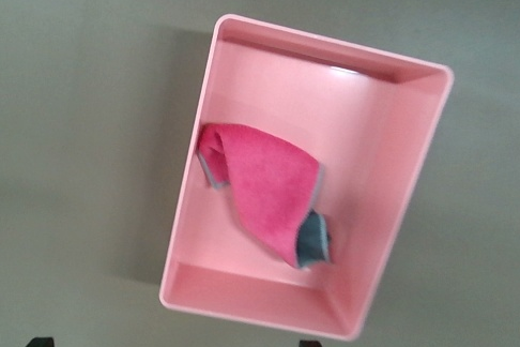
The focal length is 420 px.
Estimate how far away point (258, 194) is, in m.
0.51
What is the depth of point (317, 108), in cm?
51.3
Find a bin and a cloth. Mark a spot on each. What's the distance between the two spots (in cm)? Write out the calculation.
Bin: at (396, 161), depth ≈ 47.5 cm
Cloth: at (264, 196), depth ≈ 50.8 cm
Difference in the image plane ≈ 15.3 cm
Depth difference = 50.8 − 47.5 = 3.3 cm
Total distance = √(difference in the image plane² + depth difference²) = √(15.3² + 3.3²) = 15.7 cm
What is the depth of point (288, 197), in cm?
50.8
